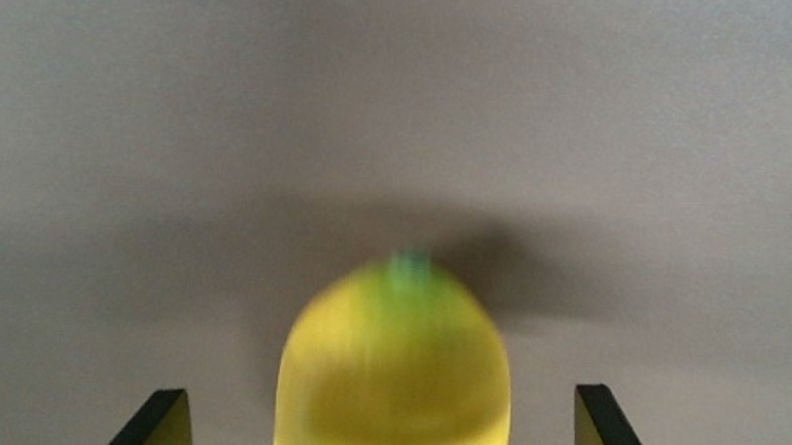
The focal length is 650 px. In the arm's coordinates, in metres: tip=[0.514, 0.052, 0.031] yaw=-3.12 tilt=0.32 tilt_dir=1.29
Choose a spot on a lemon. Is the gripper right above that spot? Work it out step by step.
Lemon: pixel (391, 412)
Where the gripper would land: (384, 395)
Error right in the image ≈ 0.005 m
Error up in the image ≈ 0.015 m (as if seen from straight overhead; perspective puts the point's pixel below the landing spot)
Image right, in the arm's axes = (cos(yaw), sin(yaw)) = (cos(-3.12), sin(-3.12)) = (-1.000, -0.022)
Image up, in the arm's axes = (-sin(yaw), cos(yaw)) = (0.022, -1.000)
Move = error right × image right + error up × image up = 0.005 × (-1.000, -0.022) + 0.015 × (0.022, -1.000) = (-0.005, -0.015) m
Goal = tip + move = (0.514, 0.052) + (-0.005, -0.015) = (0.509, 0.037) m
Length of the move = √((-0.005)² + (-0.015)²) = 0.016 m
Lined up (within 0.02 m)? 0.016 < 0.02, so yes
